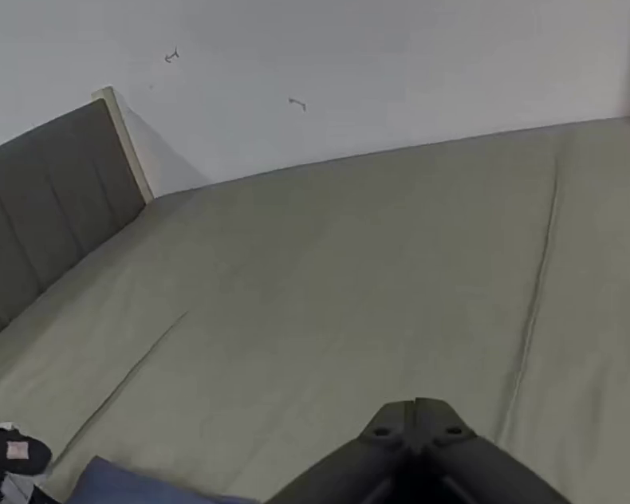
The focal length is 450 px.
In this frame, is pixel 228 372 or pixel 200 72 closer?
pixel 228 372

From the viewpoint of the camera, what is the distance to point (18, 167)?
3.191ft

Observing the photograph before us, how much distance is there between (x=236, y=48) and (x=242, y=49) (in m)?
0.020

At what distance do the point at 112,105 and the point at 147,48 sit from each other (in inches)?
8.56

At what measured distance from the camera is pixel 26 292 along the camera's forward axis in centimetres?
96.3

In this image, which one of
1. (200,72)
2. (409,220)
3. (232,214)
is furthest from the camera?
(200,72)

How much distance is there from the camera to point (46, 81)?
135.8 centimetres

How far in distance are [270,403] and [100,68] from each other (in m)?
1.246

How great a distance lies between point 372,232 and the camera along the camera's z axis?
73.8 centimetres

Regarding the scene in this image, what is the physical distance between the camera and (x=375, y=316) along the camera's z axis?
0.542m

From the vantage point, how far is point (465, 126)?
103.4 centimetres

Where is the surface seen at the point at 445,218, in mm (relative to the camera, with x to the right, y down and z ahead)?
(207, -54, 700)

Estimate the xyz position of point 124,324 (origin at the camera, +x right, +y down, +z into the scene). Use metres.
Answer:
(-0.324, 0.122, 0.727)

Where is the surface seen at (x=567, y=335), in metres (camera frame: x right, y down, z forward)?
(0.252, 0.089, 0.405)

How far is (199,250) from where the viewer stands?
35.41 inches

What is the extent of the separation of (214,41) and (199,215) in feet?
1.527

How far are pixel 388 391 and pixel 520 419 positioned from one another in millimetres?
133

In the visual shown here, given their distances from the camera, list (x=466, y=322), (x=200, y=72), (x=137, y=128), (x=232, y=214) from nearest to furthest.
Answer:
1. (x=466, y=322)
2. (x=232, y=214)
3. (x=200, y=72)
4. (x=137, y=128)

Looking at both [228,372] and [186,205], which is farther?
[186,205]

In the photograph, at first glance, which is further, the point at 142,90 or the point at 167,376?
the point at 142,90

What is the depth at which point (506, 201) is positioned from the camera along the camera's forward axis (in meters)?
0.684

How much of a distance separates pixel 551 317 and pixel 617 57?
0.793 meters

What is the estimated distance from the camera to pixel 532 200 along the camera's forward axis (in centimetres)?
65.7
